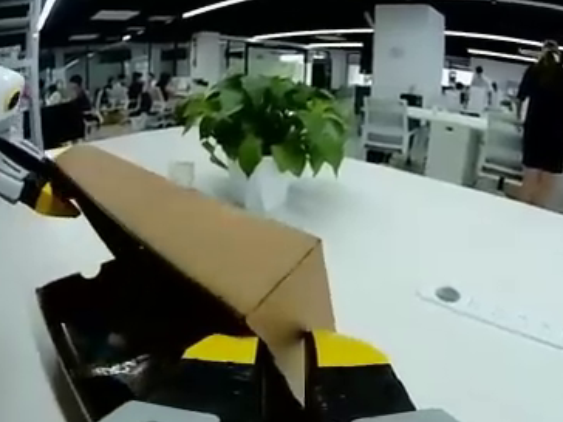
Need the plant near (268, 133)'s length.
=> 37.6 cm
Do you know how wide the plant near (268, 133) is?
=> 17.2 cm
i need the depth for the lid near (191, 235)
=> 13.0 cm
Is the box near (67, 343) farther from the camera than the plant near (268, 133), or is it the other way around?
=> the plant
